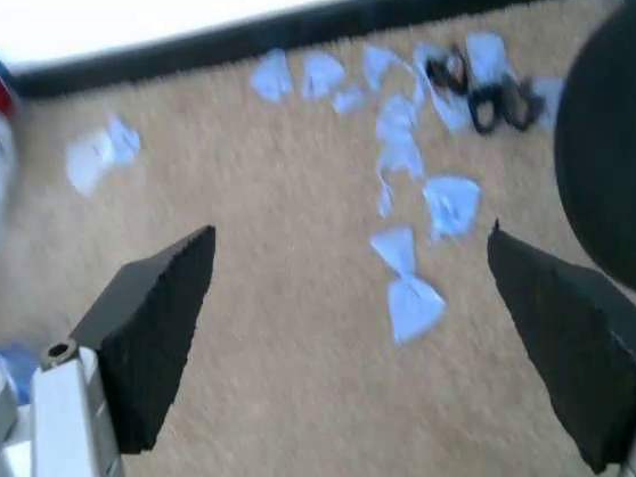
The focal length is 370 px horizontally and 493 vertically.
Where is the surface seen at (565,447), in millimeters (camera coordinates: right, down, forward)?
(237, 151, 351)

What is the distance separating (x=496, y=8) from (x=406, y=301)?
1.040 ft

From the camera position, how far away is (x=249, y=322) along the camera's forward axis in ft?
1.388

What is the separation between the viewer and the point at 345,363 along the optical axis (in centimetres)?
39.6

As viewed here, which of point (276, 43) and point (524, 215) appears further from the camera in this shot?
point (276, 43)

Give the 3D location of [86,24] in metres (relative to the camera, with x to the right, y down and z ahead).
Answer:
(-0.299, -0.207, 0.474)

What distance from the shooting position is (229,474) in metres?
0.383

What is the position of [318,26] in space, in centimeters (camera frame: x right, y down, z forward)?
(0.1, -21.0, 48.9)

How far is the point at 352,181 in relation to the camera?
17.80 inches

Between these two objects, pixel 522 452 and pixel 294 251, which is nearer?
pixel 522 452

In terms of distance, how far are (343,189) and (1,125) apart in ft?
1.501

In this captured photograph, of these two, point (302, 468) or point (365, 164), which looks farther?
point (365, 164)

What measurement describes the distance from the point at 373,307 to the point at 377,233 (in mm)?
66

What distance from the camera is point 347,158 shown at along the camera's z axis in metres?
0.461

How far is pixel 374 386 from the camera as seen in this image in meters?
0.387

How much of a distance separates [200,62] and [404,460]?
45.9 cm

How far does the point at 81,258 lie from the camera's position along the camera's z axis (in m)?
0.478

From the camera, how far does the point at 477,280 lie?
40.2 cm

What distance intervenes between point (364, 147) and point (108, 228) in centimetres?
34.2

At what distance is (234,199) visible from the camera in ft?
1.534

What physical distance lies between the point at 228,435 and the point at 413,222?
270 millimetres
